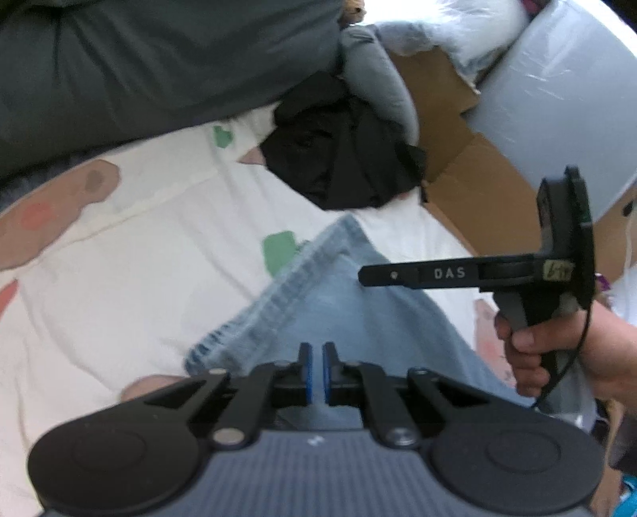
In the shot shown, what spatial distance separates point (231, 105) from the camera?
1.225 ft

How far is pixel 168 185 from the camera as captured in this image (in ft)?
0.948

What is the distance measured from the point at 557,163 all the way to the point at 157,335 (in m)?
0.837

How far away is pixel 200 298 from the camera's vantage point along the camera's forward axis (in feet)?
0.784

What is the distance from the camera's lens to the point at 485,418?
62 mm

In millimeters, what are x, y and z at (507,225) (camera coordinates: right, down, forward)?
(481, -135, 626)

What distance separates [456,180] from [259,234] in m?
0.595

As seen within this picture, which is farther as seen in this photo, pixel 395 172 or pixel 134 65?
pixel 395 172

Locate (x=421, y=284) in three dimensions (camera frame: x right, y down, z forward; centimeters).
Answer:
(7.5, 0.4, 20.3)

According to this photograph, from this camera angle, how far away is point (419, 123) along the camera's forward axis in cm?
65.0

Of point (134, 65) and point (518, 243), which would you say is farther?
point (518, 243)

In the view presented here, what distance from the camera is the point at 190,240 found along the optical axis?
0.872 feet

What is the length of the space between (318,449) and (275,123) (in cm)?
43.9

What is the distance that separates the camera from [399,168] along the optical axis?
0.427m

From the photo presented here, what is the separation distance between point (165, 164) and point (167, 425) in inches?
13.08

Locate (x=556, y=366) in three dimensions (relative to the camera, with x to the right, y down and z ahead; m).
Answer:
(0.195, 0.071, 0.173)

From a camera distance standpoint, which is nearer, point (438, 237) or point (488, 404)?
point (488, 404)

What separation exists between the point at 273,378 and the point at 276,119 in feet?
1.323

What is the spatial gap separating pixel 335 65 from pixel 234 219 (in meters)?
0.353

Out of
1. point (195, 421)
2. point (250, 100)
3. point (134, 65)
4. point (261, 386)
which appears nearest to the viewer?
point (195, 421)

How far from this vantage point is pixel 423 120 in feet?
2.097

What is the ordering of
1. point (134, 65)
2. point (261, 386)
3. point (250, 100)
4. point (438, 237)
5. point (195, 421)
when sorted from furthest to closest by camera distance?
point (438, 237)
point (250, 100)
point (134, 65)
point (261, 386)
point (195, 421)

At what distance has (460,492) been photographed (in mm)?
39
